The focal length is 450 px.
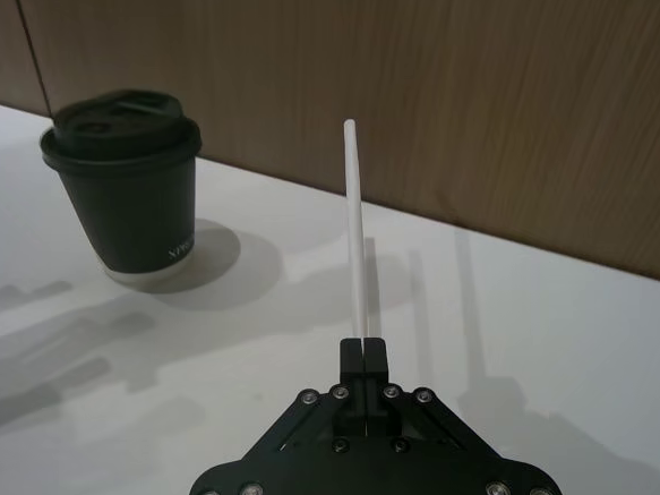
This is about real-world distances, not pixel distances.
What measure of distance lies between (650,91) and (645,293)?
0.144m

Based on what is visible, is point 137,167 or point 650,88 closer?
point 137,167

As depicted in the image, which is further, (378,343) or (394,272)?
(394,272)

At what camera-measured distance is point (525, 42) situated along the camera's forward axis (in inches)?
11.77

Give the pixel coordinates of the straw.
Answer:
[358, 233]

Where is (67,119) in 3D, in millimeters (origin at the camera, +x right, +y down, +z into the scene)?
(-151, -74, 254)

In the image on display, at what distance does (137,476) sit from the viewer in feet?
0.650

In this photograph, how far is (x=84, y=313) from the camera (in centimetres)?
27.6

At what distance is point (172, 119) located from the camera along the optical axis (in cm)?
25.8

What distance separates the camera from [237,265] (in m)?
0.325

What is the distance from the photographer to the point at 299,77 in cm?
38.2

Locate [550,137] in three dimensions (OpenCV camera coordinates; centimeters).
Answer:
(16.2, -8.1, 32.3)

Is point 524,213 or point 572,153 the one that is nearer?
point 572,153

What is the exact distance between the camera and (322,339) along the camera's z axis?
0.273 meters

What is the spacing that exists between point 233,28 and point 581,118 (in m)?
0.288

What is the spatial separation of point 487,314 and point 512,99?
0.516 ft

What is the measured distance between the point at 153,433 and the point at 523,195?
0.308m

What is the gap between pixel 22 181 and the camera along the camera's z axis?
1.320 ft
